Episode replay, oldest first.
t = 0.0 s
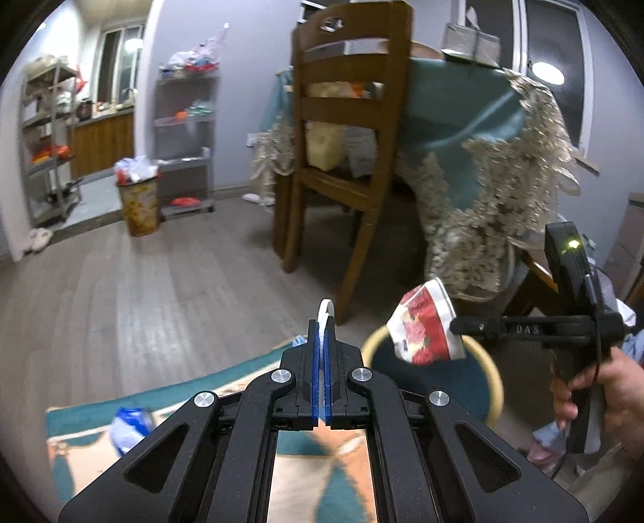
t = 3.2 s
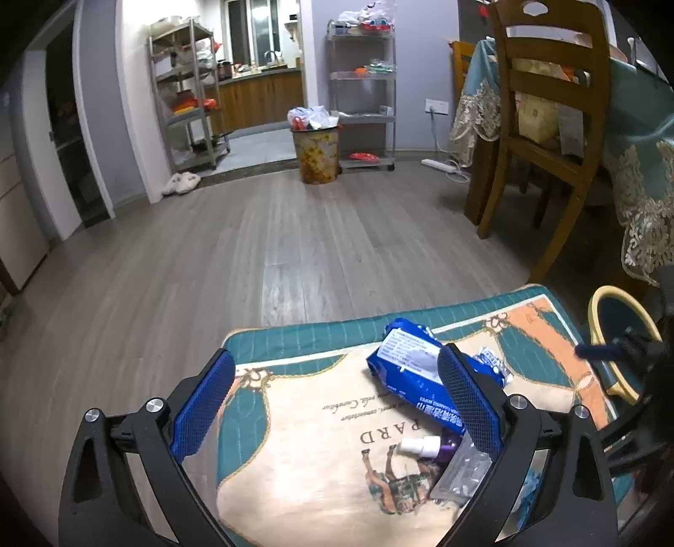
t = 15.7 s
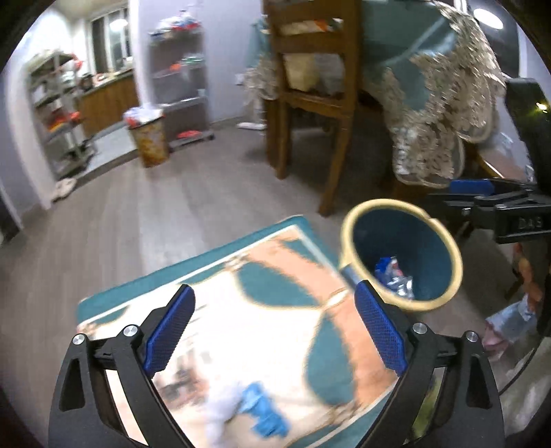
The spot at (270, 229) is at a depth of 404mm.
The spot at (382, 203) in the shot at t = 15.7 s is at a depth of 416mm.
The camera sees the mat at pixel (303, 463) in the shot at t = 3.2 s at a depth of 201mm.
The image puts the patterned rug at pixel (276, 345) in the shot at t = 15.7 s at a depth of 259mm.
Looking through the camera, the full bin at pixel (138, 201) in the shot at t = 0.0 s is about 919mm away.
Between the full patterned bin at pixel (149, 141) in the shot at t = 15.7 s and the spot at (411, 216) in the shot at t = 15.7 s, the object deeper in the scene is the full patterned bin at pixel (149, 141) in the shot at t = 15.7 s.
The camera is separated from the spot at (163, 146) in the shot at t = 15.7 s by 1119mm.
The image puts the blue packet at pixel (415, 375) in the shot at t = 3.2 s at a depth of 229mm.
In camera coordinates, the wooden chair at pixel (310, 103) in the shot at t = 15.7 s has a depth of 595mm.
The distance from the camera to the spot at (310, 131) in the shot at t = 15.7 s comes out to 1414mm.
